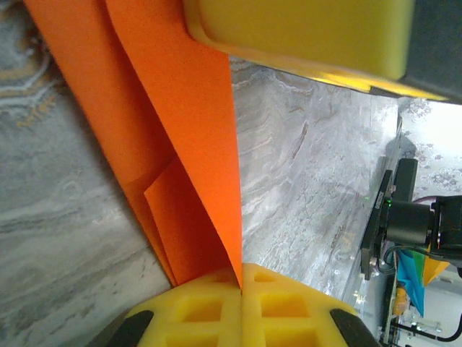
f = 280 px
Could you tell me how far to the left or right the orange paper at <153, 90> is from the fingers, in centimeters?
1.9 centimeters left
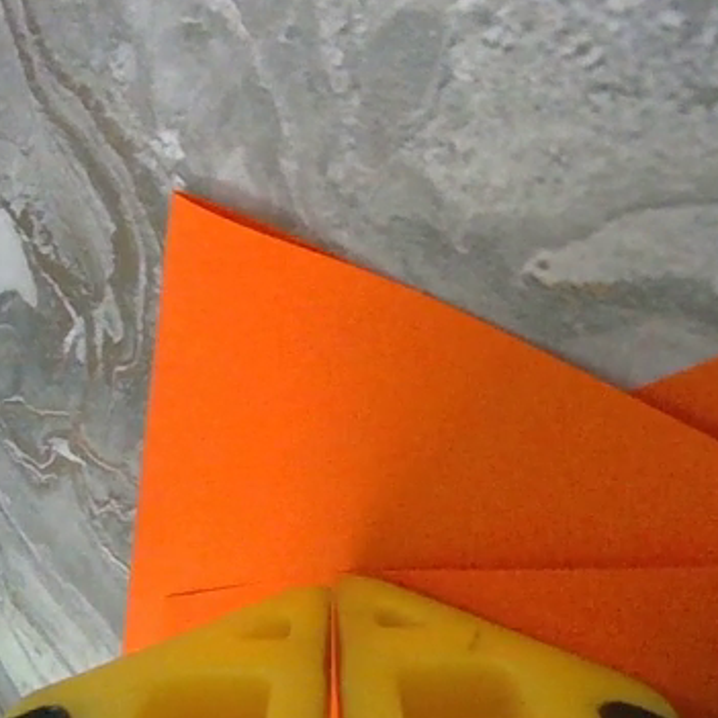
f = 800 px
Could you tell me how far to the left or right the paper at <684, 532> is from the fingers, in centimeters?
2.8 centimeters right
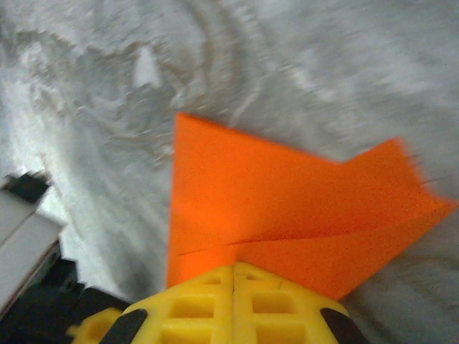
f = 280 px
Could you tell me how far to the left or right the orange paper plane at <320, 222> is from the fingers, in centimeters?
2.1 centimeters right
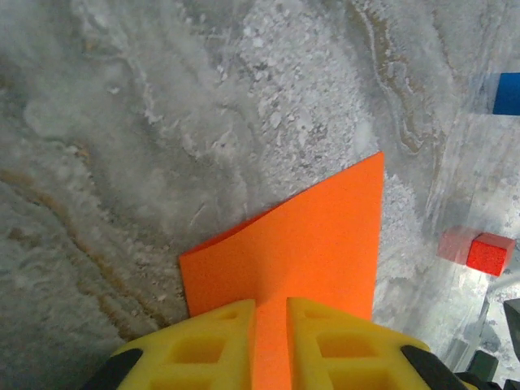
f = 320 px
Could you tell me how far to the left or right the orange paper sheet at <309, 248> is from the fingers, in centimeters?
1.4 centimeters right
